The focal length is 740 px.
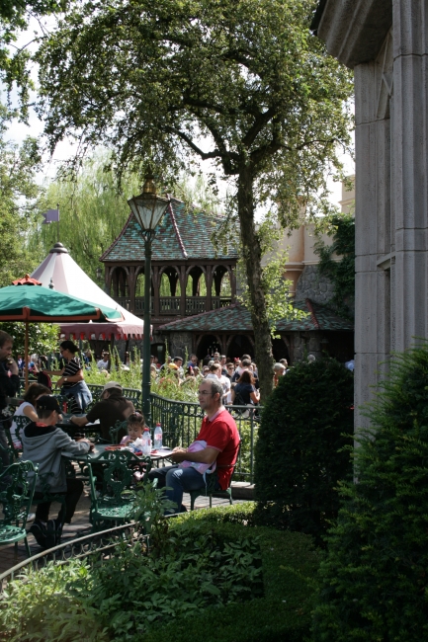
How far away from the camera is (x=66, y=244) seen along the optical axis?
41.7m

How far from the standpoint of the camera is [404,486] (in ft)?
7.77

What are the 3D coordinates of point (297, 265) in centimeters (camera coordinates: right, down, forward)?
(360, -242, 3194)

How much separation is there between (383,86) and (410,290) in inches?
69.6

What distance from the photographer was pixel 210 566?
4348 millimetres

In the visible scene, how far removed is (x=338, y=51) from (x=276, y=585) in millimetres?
3636

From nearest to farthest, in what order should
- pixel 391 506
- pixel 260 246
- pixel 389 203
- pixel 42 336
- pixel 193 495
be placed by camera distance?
pixel 391 506 → pixel 389 203 → pixel 193 495 → pixel 260 246 → pixel 42 336

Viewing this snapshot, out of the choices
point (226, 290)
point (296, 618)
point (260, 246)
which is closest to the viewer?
point (296, 618)

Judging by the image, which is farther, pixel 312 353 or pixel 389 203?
pixel 312 353

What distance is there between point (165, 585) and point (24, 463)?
223cm

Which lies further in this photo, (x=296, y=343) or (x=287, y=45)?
(x=296, y=343)

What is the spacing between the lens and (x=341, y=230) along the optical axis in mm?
29109

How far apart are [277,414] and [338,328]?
24423mm

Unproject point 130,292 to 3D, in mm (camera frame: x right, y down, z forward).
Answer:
(-4200, -1425, 37219)

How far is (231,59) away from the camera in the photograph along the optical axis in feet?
38.6

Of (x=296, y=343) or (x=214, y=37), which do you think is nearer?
(x=214, y=37)

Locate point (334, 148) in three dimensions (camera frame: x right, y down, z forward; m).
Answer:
(2.14, -3.06, 13.05)

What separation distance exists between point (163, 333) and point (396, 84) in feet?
104

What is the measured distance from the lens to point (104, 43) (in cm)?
1161

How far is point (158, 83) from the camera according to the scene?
35.7ft

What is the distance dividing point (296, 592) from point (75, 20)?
405 inches

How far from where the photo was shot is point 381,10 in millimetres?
4609

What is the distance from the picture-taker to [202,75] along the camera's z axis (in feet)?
36.3
